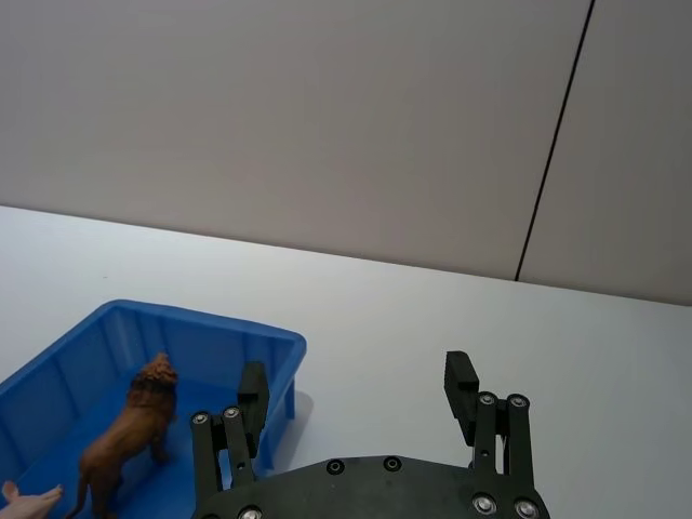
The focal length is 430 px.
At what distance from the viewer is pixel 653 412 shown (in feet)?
1.213

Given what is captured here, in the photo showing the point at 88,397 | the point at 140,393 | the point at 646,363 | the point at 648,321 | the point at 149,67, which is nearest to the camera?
the point at 140,393

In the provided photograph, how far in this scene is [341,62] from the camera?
0.479 meters

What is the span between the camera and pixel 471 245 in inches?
21.51

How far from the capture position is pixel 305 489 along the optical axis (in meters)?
0.101

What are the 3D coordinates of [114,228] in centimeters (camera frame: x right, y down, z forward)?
(-34.1, -4.7, 62.8)

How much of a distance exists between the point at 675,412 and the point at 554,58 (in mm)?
354

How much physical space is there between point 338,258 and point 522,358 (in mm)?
260

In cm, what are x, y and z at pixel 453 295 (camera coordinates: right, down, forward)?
(13.3, 4.3, 51.5)

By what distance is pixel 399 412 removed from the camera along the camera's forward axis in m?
0.361

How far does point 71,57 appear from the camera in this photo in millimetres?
543

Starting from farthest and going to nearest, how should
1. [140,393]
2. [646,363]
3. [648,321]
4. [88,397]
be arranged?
[648,321]
[646,363]
[88,397]
[140,393]

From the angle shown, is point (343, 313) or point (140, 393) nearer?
point (140, 393)

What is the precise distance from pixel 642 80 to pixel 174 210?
0.592 meters

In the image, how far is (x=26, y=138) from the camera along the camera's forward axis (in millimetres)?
616

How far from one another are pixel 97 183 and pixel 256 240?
0.255m

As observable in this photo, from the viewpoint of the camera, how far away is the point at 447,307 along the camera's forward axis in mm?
495

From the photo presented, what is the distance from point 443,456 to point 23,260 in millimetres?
556

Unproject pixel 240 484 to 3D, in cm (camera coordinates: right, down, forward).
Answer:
(-2.7, 5.9, 11.2)

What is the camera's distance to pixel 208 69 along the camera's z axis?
515 mm

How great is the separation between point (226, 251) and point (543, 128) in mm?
418

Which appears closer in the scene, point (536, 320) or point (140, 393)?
point (140, 393)

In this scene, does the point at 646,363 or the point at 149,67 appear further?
the point at 149,67
